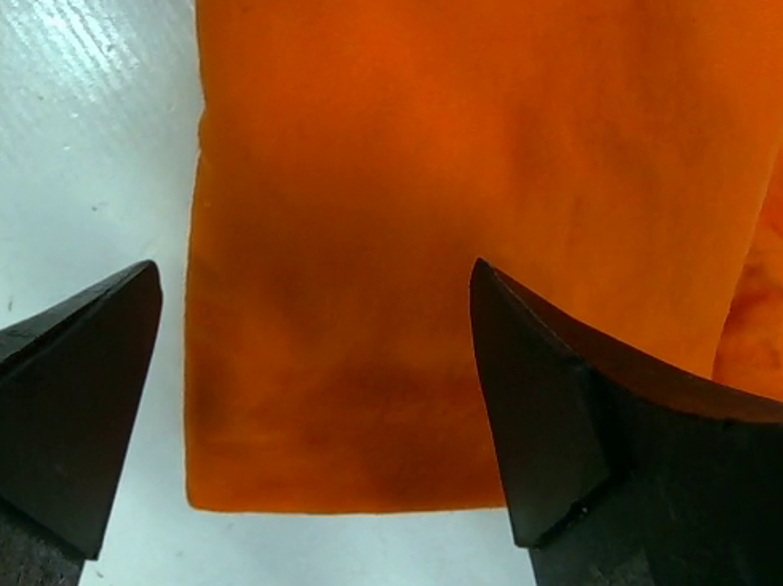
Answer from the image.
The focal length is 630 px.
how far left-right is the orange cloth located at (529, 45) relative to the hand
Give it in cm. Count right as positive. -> 5.2
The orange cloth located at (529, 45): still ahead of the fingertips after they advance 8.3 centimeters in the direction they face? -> No
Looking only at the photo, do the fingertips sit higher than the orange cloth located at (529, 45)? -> No
